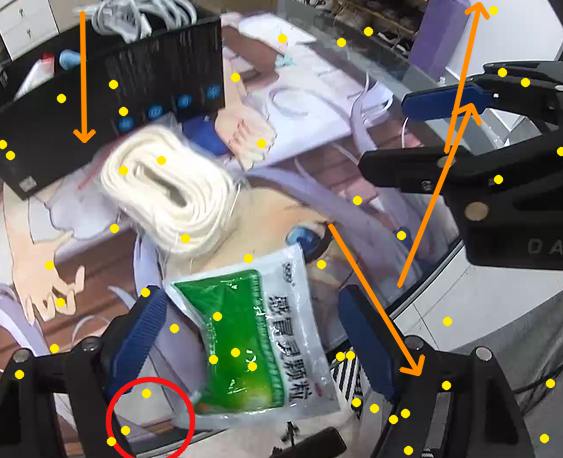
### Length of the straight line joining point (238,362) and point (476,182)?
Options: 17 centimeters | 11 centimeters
11 centimeters

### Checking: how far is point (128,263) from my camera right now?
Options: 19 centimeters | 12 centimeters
12 centimeters

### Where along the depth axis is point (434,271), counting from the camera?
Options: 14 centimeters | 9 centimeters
14 centimeters

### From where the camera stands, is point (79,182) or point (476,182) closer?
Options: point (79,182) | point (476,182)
point (476,182)

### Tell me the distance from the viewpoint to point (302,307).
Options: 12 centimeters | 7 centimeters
12 centimeters

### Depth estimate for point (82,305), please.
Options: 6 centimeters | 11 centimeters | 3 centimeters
11 centimeters

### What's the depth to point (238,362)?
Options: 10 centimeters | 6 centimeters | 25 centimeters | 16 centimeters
10 centimeters

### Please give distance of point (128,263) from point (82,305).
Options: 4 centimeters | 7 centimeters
4 centimeters

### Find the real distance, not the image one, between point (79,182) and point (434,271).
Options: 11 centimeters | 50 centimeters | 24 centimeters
24 centimeters

